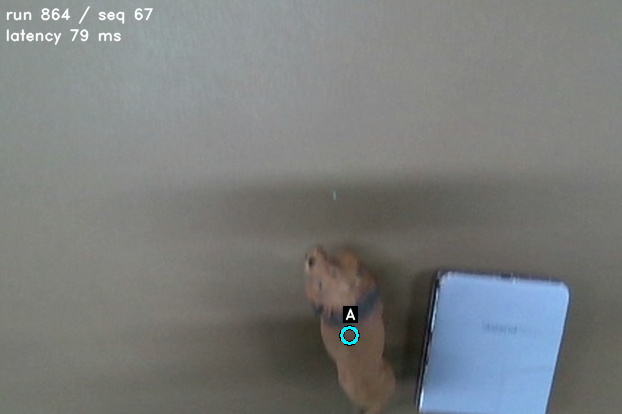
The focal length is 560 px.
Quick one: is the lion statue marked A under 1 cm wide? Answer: No
